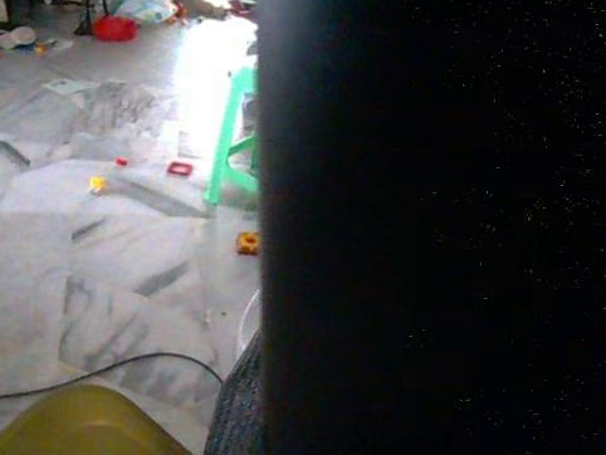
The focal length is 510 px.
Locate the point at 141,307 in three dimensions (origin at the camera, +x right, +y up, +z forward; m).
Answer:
(-0.346, -0.172, 1.101)

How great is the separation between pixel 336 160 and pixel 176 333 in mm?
1058

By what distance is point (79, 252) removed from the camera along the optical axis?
3.997ft

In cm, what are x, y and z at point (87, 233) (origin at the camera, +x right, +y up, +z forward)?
(-53.3, -1.5, 128.0)

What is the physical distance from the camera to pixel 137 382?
3.099 feet

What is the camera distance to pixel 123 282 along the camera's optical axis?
1.155 metres

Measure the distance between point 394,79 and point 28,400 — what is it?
1020 mm

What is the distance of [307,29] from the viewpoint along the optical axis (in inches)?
2.09

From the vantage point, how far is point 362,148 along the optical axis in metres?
0.055

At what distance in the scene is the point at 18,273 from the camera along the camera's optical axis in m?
1.129

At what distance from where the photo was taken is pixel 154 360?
99.0cm

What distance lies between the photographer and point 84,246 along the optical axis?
1.233 m

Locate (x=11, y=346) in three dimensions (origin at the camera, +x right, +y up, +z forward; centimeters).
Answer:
(-54.9, -22.5, 97.1)

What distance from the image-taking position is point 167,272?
1.205 meters

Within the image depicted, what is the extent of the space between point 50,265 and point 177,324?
33.9 centimetres

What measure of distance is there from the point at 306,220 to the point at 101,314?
3.642 ft

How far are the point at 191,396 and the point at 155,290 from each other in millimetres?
298
